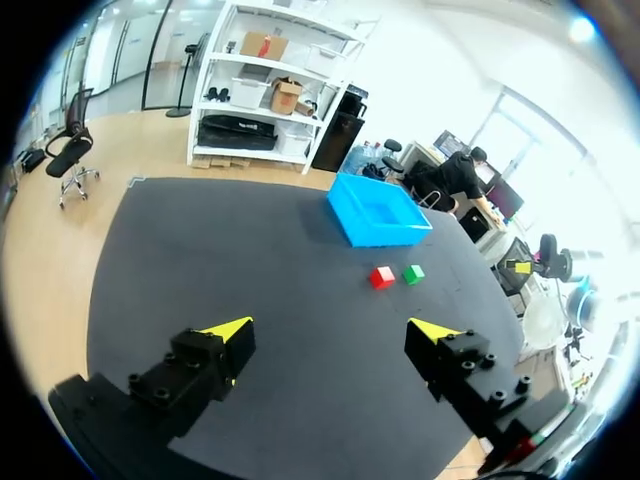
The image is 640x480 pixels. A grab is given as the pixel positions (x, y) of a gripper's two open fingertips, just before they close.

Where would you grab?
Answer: [[400, 264], [415, 292]]

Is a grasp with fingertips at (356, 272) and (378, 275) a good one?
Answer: No

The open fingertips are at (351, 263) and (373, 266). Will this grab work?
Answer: No

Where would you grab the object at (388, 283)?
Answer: [[367, 264], [388, 297]]

